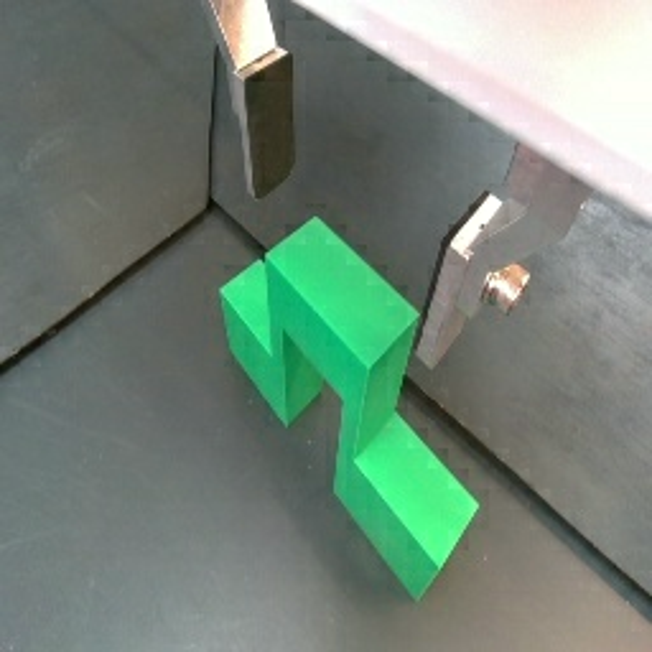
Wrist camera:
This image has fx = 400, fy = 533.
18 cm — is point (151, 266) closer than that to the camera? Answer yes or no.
No.
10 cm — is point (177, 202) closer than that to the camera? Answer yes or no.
No.
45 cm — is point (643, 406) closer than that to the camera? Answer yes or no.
Yes.
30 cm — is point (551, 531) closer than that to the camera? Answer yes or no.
Yes.
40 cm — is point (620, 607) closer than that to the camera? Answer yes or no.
Yes.
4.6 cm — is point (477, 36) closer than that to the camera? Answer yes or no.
No.
